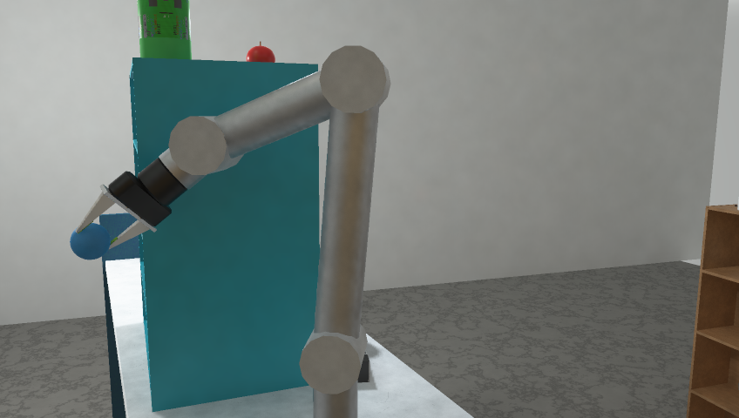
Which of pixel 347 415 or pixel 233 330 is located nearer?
pixel 347 415

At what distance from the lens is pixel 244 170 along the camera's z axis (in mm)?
1073

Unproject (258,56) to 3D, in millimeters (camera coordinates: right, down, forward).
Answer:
(-240, -331, 1296)

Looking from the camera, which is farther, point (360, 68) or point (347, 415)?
point (347, 415)

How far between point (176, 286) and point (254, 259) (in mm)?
144

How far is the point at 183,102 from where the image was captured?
1.017 metres

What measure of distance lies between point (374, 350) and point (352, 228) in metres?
0.591

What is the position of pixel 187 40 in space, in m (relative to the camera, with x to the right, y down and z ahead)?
(-0.324, -0.300, 1.068)

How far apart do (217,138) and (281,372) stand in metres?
0.497

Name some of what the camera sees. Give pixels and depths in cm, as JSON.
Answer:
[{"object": "ball", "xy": [91, 242], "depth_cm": 89.5}]

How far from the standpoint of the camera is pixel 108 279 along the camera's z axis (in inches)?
75.79

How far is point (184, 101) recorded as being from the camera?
101.7cm

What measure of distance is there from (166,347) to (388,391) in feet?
1.380

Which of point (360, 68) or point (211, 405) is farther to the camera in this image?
point (211, 405)

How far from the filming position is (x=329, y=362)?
86.3cm

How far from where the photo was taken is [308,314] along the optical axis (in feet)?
3.805

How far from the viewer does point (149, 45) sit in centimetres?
103.9

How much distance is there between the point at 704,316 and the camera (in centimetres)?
235.5
